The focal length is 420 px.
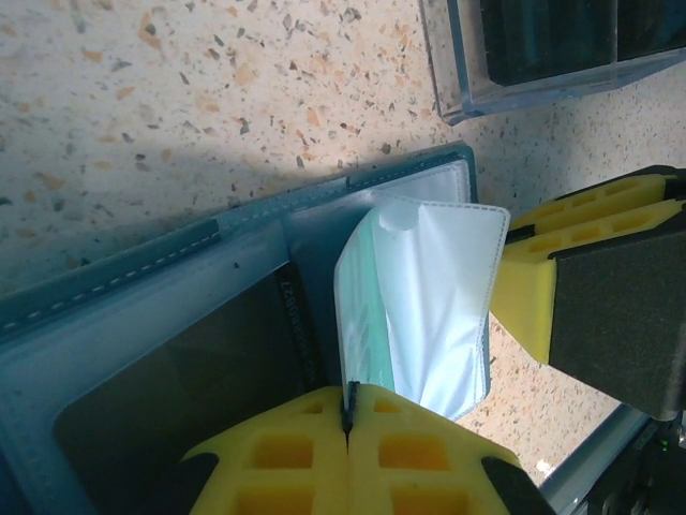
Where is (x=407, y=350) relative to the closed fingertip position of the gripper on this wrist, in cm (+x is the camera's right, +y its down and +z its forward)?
(1.9, -0.5, 3.6)

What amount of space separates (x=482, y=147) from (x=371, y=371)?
3.69 inches

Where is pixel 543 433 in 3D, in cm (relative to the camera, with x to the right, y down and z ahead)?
(11.2, 9.9, 23.1)

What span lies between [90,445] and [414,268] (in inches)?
3.44

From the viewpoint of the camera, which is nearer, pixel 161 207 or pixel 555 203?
pixel 161 207

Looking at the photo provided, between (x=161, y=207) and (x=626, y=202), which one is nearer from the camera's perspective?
(x=161, y=207)

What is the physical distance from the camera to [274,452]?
70 millimetres

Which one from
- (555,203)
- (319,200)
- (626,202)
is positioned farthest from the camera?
(555,203)

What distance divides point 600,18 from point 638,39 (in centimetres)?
1.5

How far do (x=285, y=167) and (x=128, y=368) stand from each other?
57mm

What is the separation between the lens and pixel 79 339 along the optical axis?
0.224ft

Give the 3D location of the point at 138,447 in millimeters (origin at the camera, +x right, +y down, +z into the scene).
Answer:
(-41, 38, 82)

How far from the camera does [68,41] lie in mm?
74

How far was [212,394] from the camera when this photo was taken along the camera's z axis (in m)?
0.094

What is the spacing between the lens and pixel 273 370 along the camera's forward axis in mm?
105

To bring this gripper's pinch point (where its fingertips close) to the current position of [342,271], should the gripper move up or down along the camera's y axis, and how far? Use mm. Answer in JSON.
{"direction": "up", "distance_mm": 31}

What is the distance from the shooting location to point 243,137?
3.81 inches

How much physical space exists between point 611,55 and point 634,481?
354 millimetres

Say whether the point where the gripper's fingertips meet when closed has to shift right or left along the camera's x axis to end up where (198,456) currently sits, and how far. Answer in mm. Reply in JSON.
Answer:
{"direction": "left", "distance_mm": 23}

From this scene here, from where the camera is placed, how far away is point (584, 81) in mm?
129

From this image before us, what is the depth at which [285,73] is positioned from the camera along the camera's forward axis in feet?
0.331

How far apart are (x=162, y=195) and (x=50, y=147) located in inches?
0.82

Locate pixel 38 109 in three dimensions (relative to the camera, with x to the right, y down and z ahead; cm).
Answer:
(-5.4, -2.6, 7.3)

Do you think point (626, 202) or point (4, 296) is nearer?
point (4, 296)

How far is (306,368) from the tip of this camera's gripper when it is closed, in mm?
21

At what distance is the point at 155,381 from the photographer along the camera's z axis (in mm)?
84

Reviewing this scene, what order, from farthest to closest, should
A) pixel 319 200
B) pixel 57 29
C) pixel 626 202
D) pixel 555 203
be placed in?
pixel 555 203 → pixel 626 202 → pixel 319 200 → pixel 57 29
